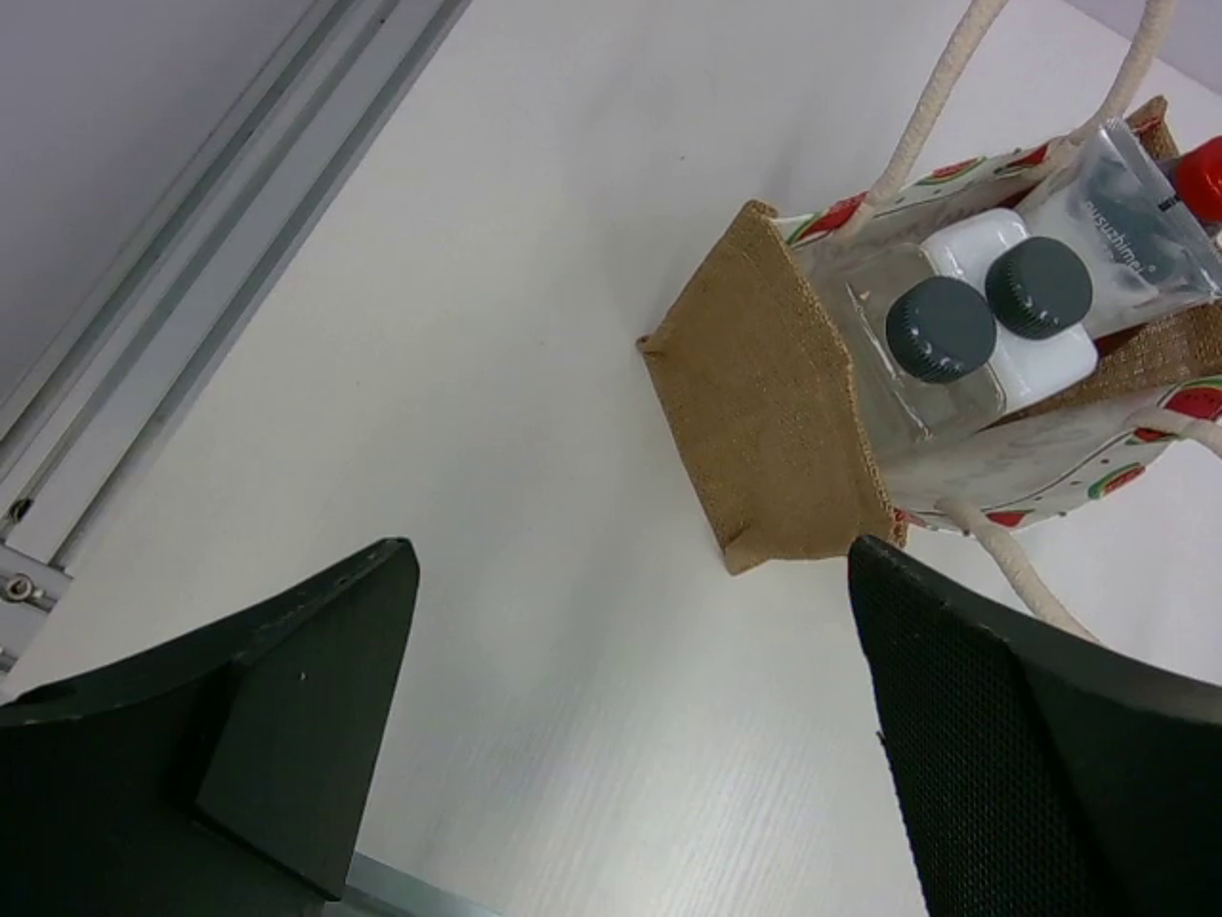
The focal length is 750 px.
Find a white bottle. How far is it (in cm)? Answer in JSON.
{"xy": [1033, 277], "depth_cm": 26.1}
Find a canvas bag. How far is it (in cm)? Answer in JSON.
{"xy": [749, 363], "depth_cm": 32.8}
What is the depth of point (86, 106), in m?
0.353
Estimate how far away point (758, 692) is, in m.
0.389
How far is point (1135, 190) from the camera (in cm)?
26.6
